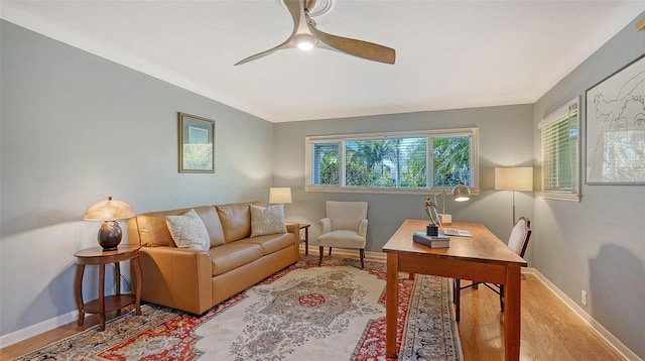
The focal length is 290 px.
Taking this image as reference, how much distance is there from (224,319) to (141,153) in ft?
6.21

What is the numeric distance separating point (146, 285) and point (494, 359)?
9.76 feet

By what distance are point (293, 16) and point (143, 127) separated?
2.23 metres

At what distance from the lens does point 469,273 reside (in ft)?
6.08

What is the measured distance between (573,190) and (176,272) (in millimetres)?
3796

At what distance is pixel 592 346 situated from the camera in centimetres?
218

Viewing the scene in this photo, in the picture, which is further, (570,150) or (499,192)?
(499,192)

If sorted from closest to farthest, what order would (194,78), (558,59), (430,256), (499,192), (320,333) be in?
(430,256) → (320,333) → (558,59) → (194,78) → (499,192)

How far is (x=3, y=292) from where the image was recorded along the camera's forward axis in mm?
2105

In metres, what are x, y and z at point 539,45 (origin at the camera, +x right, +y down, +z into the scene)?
(1.91, -1.18, 2.57)

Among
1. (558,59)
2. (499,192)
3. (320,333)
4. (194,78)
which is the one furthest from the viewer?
(499,192)

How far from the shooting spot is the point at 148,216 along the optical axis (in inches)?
114

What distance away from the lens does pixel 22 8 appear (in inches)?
83.3

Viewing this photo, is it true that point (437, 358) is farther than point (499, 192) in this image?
No

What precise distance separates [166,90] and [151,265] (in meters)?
1.94

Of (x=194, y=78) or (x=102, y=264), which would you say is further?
(x=194, y=78)

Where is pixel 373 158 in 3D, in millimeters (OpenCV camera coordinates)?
(852, -363, 4902)

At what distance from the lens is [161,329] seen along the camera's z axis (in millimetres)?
2385

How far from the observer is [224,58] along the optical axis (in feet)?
9.61

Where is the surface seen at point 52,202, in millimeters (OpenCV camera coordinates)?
(-2180, 175, 2369)

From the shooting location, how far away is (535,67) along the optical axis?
3045 millimetres

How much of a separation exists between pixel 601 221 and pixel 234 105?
4370 millimetres

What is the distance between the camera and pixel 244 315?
8.68 feet
